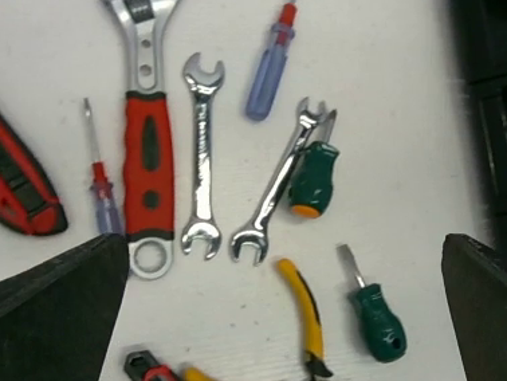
- Which has less clearance from the photo's top edge, the blue screwdriver at (271,65) or the red-handled wrench at (144,2)?
- the red-handled wrench
- Suppose you stand behind the camera facing the same way. Which shoulder, left or right, is the green screwdriver at (382,330) farther from?
- left
- If some code reports x(the red-handled wrench at (144,2)) > x(the blue screwdriver at (271,65)) for this photo, which way across the image, left or right, does its x-axis run?
- left
- Which side of the silver wrench at (203,85), left or right in the camera view, faces away from the green screwdriver at (382,330)?
- left
- Suppose the red-handled wrench at (144,2) gets bumped rightward in the photo. Does that move it toward the centre?
- yes
- From the camera's view, if a tape measure were pulled out from the silver wrench at (203,85) to reach the gripper, which way would it extend, right or left?
- right
